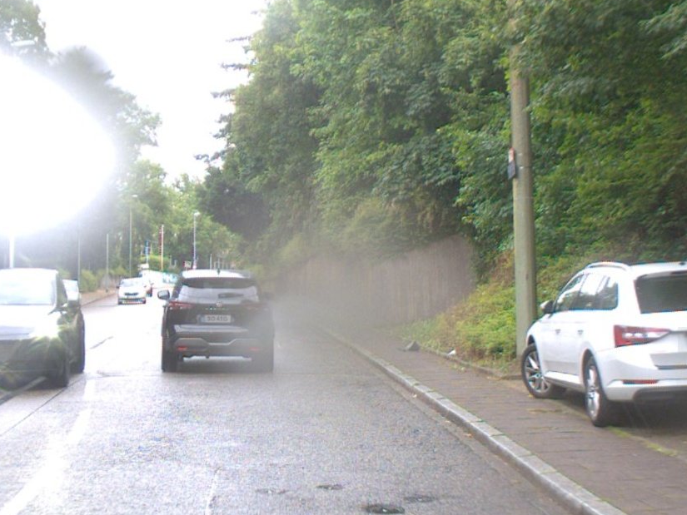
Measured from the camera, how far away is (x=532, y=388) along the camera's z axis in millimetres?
16571

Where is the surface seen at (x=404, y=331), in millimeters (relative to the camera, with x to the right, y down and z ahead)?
(1390, 1639, 31160)

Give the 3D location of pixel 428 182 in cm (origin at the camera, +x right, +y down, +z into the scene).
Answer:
(204, -172, 3273)

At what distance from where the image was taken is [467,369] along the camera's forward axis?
2032cm

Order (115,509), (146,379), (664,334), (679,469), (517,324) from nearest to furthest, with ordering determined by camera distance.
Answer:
1. (115,509)
2. (679,469)
3. (664,334)
4. (146,379)
5. (517,324)

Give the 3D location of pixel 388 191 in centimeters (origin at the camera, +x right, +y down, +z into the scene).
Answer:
(113, -159, 3411)

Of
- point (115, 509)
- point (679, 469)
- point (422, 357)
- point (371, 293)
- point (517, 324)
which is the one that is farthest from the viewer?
point (371, 293)

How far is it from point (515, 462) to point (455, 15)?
22072mm

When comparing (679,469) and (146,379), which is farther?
(146,379)

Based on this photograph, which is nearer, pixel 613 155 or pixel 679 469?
pixel 679 469

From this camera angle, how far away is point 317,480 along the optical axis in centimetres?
1023

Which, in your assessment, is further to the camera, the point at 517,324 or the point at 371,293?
the point at 371,293

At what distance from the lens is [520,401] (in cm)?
1540

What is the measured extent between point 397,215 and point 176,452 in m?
26.8

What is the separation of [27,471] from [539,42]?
7469 mm

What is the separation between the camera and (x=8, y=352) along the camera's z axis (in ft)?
60.6

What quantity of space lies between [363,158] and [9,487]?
32914mm

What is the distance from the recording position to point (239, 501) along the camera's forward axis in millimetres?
9274

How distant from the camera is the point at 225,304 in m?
20.7

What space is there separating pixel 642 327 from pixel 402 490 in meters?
3.48

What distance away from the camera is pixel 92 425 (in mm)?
13705

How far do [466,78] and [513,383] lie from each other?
15716 millimetres

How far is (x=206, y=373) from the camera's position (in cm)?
2085
